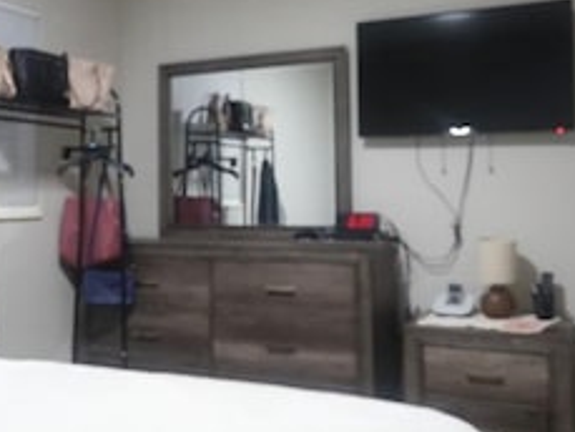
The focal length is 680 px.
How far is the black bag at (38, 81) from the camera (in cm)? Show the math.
Opposite edges: (7, 66), (69, 66)
Physical size: about 26.7 cm
Apparent size = 69 - 7 = 62 px
Distance from the camera = focal length * physical size / apparent size = 680 * 26.7 / 62 = 292.8 cm
